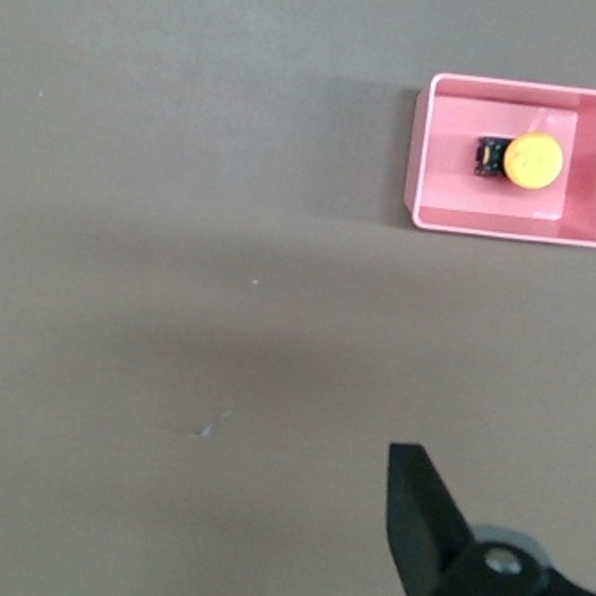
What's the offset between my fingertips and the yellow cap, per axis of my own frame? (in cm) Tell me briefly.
About 21.5 cm right, 5.7 cm up and 31.3 cm forward.
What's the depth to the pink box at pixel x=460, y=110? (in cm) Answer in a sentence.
The pink box sits about 54.9 cm away.
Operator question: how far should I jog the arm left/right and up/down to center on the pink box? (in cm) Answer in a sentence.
Shift 19.2 cm right and 9.1 cm up.
